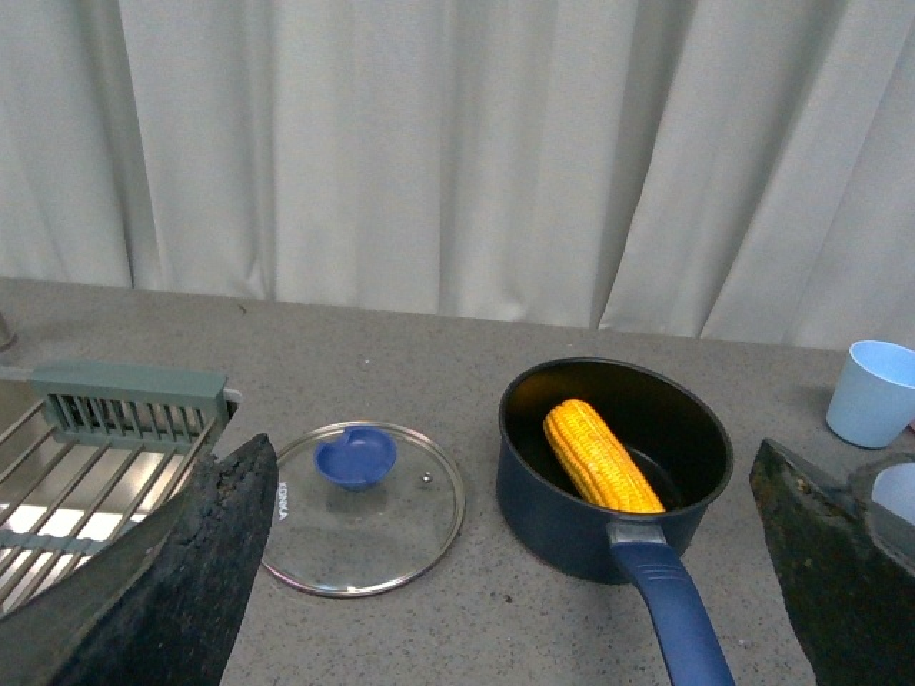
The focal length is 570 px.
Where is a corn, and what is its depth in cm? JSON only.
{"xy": [592, 456], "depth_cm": 42.8}
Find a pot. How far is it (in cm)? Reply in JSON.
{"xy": [672, 435], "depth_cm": 47.5}
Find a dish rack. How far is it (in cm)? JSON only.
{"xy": [109, 442], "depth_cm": 58.2}
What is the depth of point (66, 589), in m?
0.064
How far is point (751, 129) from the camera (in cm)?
57.4
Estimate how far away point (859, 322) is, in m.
0.685
